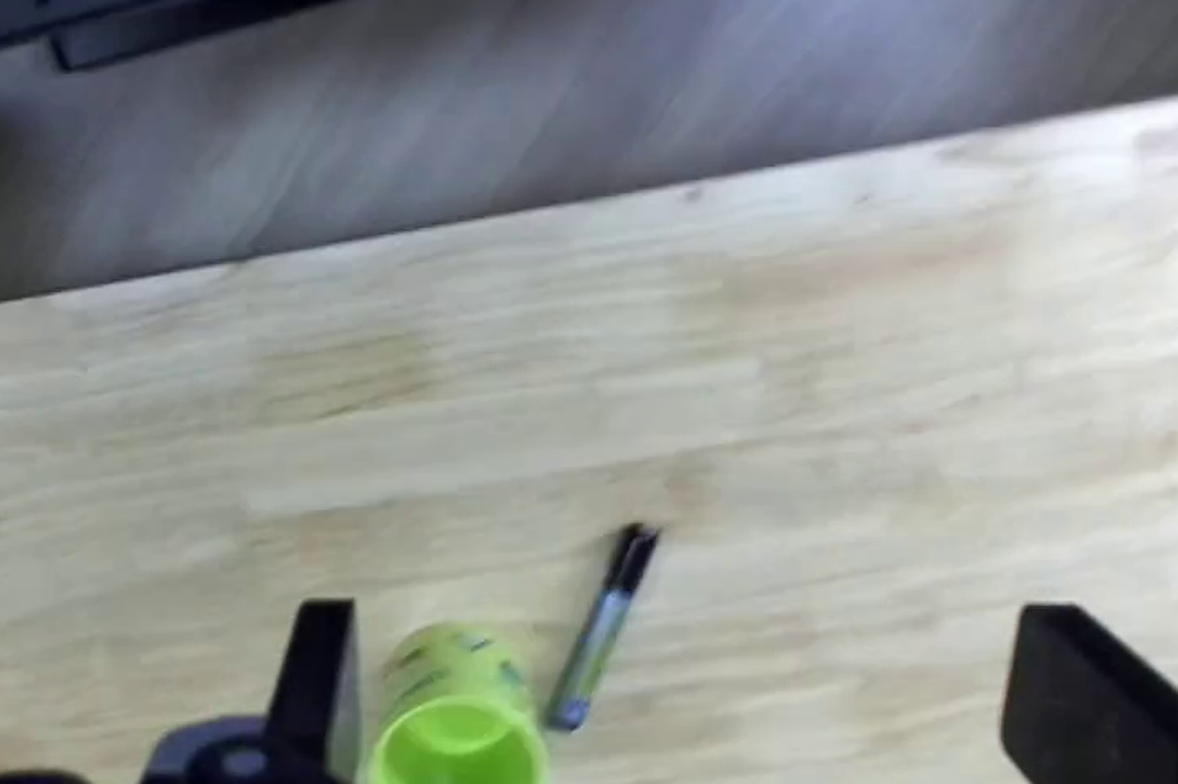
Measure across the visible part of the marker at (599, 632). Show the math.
Actual size ≈ 12.8 cm
Opposite edges: (558, 731), (644, 524)
Size in the image = √((644 - 558)² + (731 - 524)²) = 224 px
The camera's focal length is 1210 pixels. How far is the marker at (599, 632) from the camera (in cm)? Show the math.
Distance from the camera = focal length × actual size / size in the image = 1210 × 12.8 / 224 = 69.1 cm
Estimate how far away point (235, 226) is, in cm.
131.0
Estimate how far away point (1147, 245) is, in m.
0.613
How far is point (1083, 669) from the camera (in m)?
0.141
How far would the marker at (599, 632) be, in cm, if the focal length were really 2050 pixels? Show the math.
Distance from the camera = focal length × actual size / size in the image = 2050 × 12.8 / 224 = 117.1 cm
